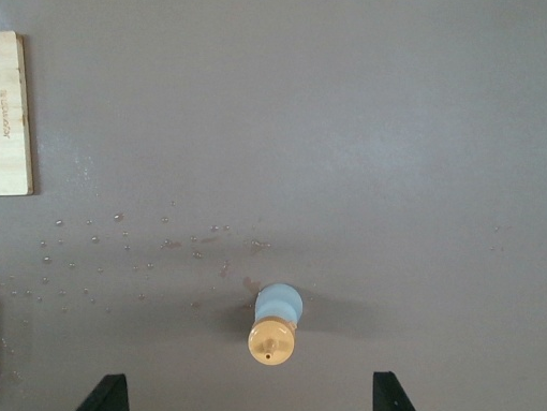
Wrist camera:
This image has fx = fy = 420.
Based on this photo, what's the distance between the spot at pixel [540, 76] and the spot at pixel [511, 39]? Measure in mm.

About 67 mm.

How far away from the viewer does the spot at pixel [511, 39] sit? Measure in mm.

About 588 mm.

Range to the spot at pixel [383, 244]? Measure in mm.

About 611 mm.

I'd like to know the distance between the spot at pixel [378, 116] and the spot at pixel [339, 132]. Measure in mm.

About 60 mm.

How far is the spot at pixel [307, 130] from where the picture was taken? Measure in mm.

About 614 mm.

Is the spot at pixel [540, 76] nearer than 300 mm to the camera or not? True or false?

False.

Where along the depth axis is the spot at pixel [378, 116], counting from the camera? Measure in mm.

About 606 mm.

